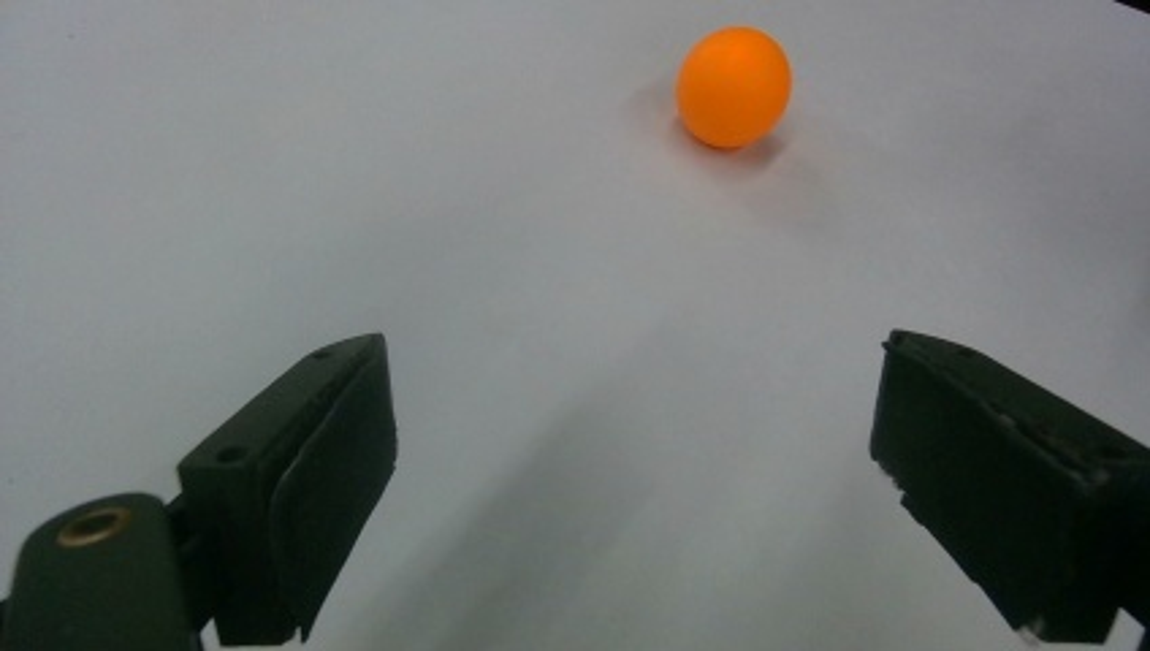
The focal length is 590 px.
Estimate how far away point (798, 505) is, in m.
0.147
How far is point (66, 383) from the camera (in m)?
0.147
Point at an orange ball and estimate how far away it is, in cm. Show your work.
Location: (733, 93)
Edge pixels: (676, 88), (790, 88)
Size in the image = 790 − 676 = 114 px
Real size ≈ 3.8 cm
Distance from the camera = focal length × real size ÷ size in the image = 590 × 3.8 ÷ 114 = 19.7 cm
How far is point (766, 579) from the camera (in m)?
0.137
